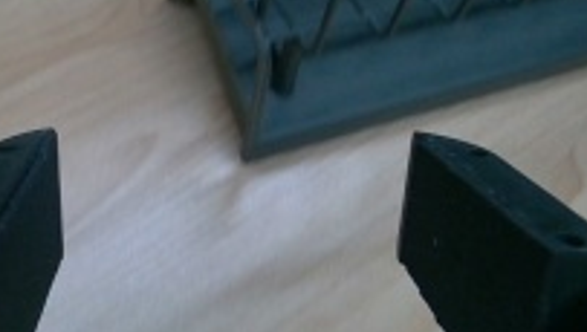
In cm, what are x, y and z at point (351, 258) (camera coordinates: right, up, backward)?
(1.8, -3.1, -22.2)

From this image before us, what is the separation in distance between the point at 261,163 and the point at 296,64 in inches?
1.53

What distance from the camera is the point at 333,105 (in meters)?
0.238

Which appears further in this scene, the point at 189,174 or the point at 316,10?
the point at 316,10

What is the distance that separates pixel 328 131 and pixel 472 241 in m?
0.153

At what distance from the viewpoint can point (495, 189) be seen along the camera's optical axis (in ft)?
0.293

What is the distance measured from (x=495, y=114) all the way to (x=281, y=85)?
94 millimetres

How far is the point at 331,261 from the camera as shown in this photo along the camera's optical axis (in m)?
0.219

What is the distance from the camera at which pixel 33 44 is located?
0.241m

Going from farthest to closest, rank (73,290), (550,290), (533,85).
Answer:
1. (533,85)
2. (73,290)
3. (550,290)

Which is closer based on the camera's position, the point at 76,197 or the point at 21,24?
the point at 76,197

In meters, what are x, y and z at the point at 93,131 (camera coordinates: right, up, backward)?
(-0.074, 0.013, -0.226)

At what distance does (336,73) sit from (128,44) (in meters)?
0.085

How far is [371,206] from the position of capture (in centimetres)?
23.4

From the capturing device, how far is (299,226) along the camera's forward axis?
22.4 cm

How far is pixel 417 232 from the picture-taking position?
0.341 feet

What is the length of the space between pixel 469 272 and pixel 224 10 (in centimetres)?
16.4

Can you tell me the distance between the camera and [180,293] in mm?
202

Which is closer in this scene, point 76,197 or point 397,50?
point 76,197

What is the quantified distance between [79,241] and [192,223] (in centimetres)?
3.9

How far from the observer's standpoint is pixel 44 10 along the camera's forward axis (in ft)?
0.829

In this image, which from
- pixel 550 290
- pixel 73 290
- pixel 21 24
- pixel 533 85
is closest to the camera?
pixel 550 290

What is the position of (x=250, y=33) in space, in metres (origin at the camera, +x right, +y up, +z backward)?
(-0.016, 0.047, -0.224)
